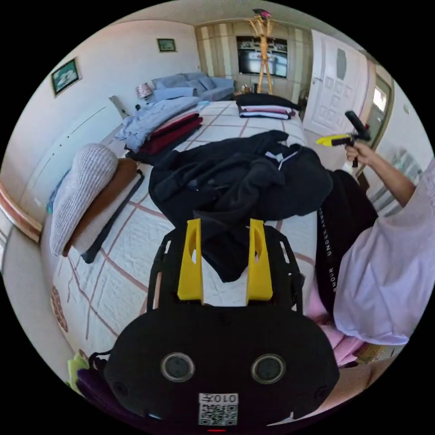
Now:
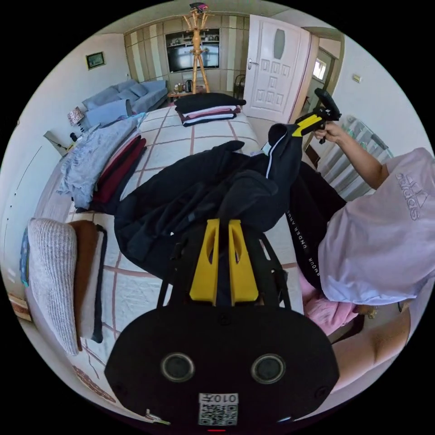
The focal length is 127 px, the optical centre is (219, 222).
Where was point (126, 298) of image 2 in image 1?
[132, 231]
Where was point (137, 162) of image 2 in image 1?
[190, 134]
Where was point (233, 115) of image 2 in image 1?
[288, 117]
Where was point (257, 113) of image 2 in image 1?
[317, 129]
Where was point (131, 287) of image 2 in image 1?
[142, 222]
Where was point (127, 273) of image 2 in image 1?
[145, 209]
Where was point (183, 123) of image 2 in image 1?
[240, 115]
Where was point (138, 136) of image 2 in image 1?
[197, 113]
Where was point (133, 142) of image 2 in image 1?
[191, 116]
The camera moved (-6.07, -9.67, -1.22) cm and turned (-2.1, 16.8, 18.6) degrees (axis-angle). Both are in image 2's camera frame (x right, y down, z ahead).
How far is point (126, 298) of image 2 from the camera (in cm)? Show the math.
In image 1: (132, 231)
Lens distortion: too large to triangulate
Estimated depth ~ 24.6 cm
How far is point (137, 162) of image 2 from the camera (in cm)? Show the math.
In image 1: (190, 134)
Lens distortion: too large to triangulate
Estimated depth ~ 42.5 cm
